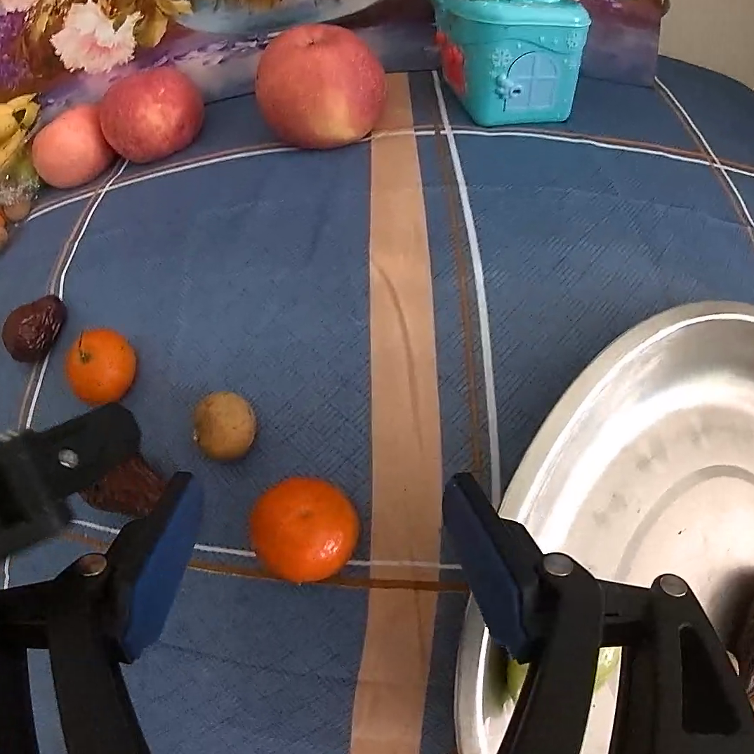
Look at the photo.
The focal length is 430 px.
Query: Pushing the steel plate at (674,404) leftward: does that bring it nearer the image centre?
Result: yes
Query: Which image half, left or right, should the arm drop a lid in so it is on the other side from the part of the steel plate at (674,404)?
Result: left
